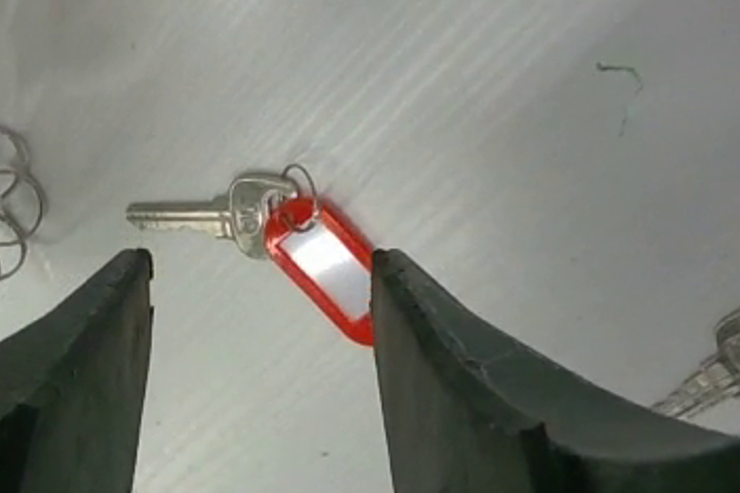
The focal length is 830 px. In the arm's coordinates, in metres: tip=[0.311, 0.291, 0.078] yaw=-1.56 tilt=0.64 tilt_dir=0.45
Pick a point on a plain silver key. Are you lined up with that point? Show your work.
Plain silver key: at (237, 215)
Going straight down, the gripper lands at: (342, 158)
Error right in the image ≈ -0.028 m
Error up in the image ≈ -0.020 m
Image right, in the arm's axes = (cos(yaw), sin(yaw)) = (cos(-1.56), sin(-1.56)) = (0.011, -1.000)
Image up, in the arm's axes = (-sin(yaw), cos(yaw)) = (1.000, 0.011)
Move = error right × image right + error up × image up = -0.028 × (0.011, -1.000) + (-0.020) × (1.000, 0.011) = (-0.020, 0.028) m
New position = tip + move = (0.311, 0.291) + (-0.020, 0.028) = (0.291, 0.319) m
Distance to move = √((-0.020)² + 0.028²) = 0.034 m
Lined up (within 0.02 m)? 0.034 ≥ 0.02, so no
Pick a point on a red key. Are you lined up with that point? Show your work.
Red key: at (321, 251)
Going straight down, the gripper lands at: (342, 158)
Error right in the image ≈ -0.004 m
Error up in the image ≈ -0.027 m
Image right, in the arm's axes = (cos(yaw), sin(yaw)) = (cos(-1.56), sin(-1.56)) = (0.011, -1.000)
Image up, in the arm's axes = (-sin(yaw), cos(yaw)) = (1.000, 0.011)
Move = error right × image right + error up × image up = -0.004 × (0.011, -1.000) + (-0.027) × (1.000, 0.011) = (-0.027, 0.004) m
New position = tip + move = (0.311, 0.291) + (-0.027, 0.004) = (0.284, 0.295) m
Distance to move = √((-0.027)² + 0.004²) = 0.027 m
Lined up (within 0.02 m)? 0.027 ≥ 0.02, so no
